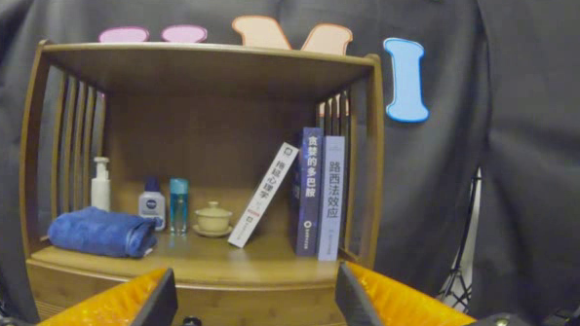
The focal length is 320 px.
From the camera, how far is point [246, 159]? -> roughly 77.9 centimeters
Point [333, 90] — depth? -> roughly 65.1 centimeters
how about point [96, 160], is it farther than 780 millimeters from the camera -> no
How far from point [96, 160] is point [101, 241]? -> roughly 26.3 centimeters
